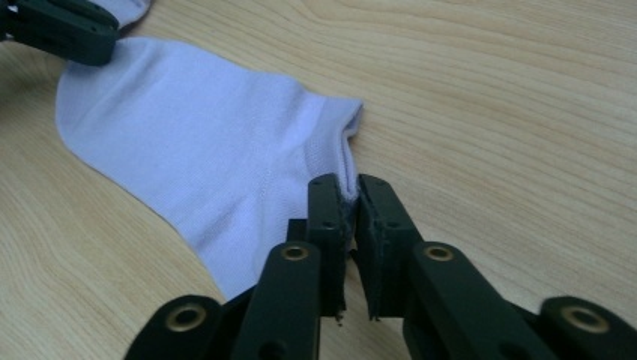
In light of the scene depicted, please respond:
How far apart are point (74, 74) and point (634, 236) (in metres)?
0.264

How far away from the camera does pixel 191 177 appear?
5.12 inches

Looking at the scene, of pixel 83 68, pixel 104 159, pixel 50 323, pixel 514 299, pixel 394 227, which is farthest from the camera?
pixel 83 68

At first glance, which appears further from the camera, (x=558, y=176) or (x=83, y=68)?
(x=83, y=68)

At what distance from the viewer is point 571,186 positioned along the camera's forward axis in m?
0.118

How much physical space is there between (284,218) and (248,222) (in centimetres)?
1.4

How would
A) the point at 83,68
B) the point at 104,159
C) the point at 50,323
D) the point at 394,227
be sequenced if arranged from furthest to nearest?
the point at 83,68
the point at 104,159
the point at 50,323
the point at 394,227

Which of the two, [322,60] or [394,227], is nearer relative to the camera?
[394,227]

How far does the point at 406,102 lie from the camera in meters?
0.145

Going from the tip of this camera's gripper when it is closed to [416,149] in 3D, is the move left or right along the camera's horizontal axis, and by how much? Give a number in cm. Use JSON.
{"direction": "right", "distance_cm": 3.2}

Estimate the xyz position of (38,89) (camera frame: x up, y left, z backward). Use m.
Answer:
(0.053, 0.162, -0.188)

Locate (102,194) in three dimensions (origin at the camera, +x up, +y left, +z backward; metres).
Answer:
(-0.007, 0.098, -0.148)

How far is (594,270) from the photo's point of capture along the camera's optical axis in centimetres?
10.5

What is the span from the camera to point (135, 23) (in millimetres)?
202

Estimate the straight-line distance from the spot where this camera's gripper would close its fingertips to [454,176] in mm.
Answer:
47

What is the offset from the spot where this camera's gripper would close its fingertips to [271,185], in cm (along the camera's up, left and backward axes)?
(0.5, 2.5, 0.0)

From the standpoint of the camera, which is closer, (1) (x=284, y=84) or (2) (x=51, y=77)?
(1) (x=284, y=84)

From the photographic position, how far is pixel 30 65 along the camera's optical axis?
0.653 ft

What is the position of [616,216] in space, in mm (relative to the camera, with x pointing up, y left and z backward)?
(-13, -102, -111)

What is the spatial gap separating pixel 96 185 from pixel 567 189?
0.644ft

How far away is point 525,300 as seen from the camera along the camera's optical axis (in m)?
0.104

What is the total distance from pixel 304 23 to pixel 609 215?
0.160 metres

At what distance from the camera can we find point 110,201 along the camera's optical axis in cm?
14.6

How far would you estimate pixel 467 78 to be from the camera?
0.478 ft

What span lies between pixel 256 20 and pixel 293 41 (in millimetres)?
31

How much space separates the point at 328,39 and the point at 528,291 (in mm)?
142

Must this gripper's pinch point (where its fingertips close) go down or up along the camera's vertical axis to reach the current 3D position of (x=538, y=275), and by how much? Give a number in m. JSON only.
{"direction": "down", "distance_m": 0.025}
